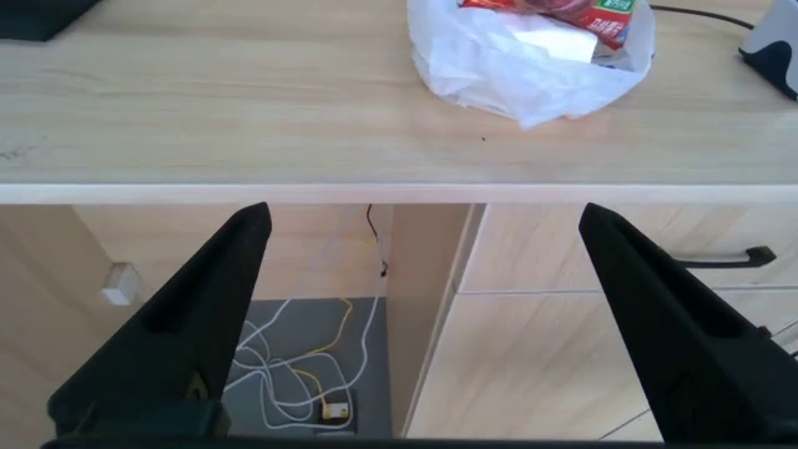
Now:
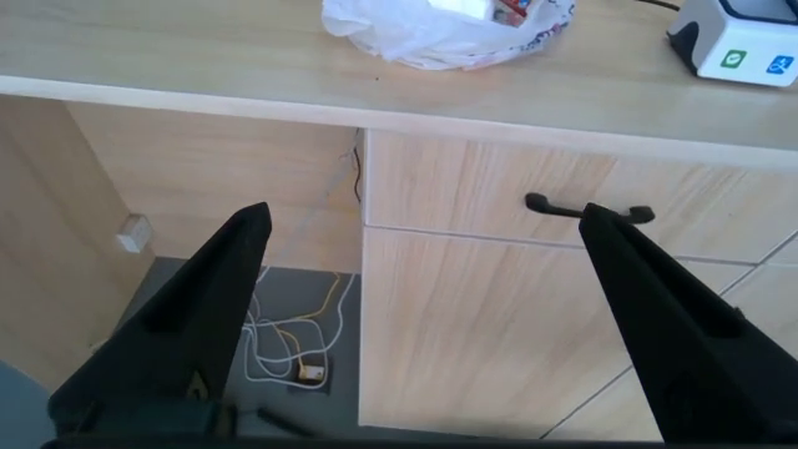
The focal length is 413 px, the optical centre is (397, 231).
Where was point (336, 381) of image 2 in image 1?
[361, 416]
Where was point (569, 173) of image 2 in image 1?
[695, 225]
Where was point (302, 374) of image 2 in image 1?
[325, 414]
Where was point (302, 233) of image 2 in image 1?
[310, 265]
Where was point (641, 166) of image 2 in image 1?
[773, 211]
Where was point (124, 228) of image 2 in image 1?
[108, 281]
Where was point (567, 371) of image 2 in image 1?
[627, 392]
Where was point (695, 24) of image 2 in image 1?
[784, 44]
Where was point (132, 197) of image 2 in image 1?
[120, 247]
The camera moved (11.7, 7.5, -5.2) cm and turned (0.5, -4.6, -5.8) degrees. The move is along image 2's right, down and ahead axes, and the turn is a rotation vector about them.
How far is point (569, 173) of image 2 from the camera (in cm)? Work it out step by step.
Match in image 1: (695, 225)
Lens distortion: small
Without the rotation = (695, 225) rotated by (-0.5, 4.6, 5.8) degrees = (747, 262)
Parallax in x = 747 - 569 = 178 px
Pixels from centre = 747 - 397 = 350 px
Depth = (focal length × move right - pixels from centre × move ahead) / parallax = (413 × 11.7 - 350 × (-5.2)) / 178 = (4832.1 - (-1820)) / 178 = 6652.1 / 178 = 37.4 cm
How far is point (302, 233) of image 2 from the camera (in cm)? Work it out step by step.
Match in image 1: (310, 265)
Lens distortion: small
Without the rotation = (310, 265) rotated by (-0.5, 4.6, 5.8) degrees = (341, 261)
Parallax in x = 341 - 302 = 39 px
Pixels from centre = 341 - 397 = -56 px
Depth = (focal length × move right - pixels from centre × move ahead) / parallax = (413 × 11.7 - (-56) × (-5.2)) / 39 = (4832.1 - 291.2) / 39 = 4540.9 / 39 = 116.4 cm
